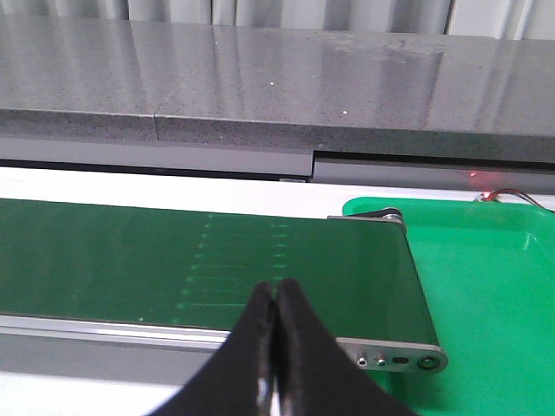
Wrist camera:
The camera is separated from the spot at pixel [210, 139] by 602 millimetres.
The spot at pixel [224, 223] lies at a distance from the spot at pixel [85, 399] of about 187 millimetres.
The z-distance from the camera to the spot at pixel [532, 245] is 515 millimetres.
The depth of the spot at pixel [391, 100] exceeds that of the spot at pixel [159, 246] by 275 millimetres.
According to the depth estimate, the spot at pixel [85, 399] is 341 millimetres from the camera.
